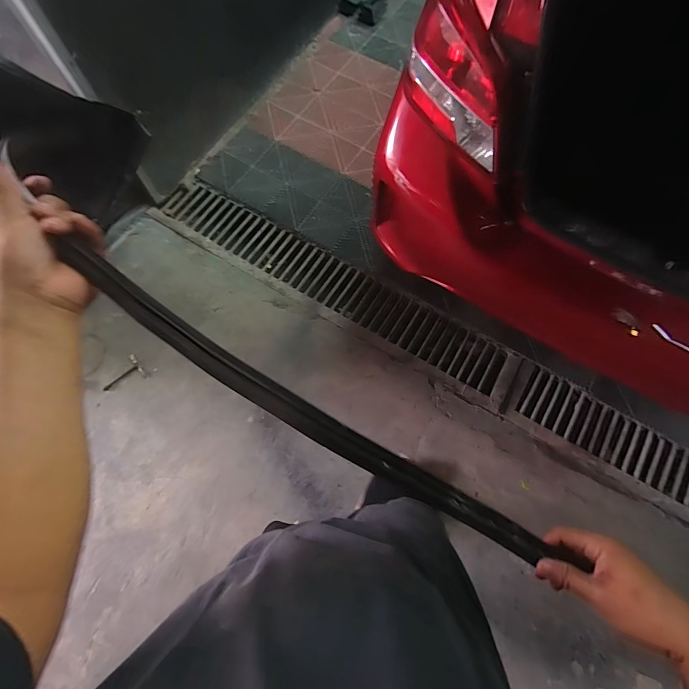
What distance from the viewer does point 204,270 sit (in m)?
1.629

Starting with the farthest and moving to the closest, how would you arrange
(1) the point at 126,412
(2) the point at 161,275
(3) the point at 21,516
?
(2) the point at 161,275 → (1) the point at 126,412 → (3) the point at 21,516

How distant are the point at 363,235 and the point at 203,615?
158.4 cm

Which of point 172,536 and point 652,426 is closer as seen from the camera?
point 172,536

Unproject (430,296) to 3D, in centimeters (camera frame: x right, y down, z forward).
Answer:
(38.0, -21.2, 161.0)

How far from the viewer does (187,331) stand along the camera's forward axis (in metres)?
0.334

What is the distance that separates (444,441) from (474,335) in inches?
18.89

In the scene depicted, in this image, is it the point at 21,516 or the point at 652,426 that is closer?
the point at 21,516

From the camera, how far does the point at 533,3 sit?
0.627m

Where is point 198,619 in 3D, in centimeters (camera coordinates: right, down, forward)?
(-13.4, 25.1, 33.1)

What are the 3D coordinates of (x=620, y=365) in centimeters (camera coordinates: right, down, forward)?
(115.4, 8.7, 151.7)

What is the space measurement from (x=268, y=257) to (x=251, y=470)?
0.960 metres

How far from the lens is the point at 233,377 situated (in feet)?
1.137

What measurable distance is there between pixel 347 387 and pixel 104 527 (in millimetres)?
1011

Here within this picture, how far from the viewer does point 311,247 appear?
1.723m

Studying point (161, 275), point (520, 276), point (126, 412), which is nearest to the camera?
point (520, 276)

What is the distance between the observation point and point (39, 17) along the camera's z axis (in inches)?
42.66

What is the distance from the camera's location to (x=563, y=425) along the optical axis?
1.486 metres

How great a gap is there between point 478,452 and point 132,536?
1312 mm

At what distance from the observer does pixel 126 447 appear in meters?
1.420

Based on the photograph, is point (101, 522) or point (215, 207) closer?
point (101, 522)

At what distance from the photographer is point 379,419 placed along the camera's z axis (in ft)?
4.567

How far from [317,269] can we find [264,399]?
1.400 metres
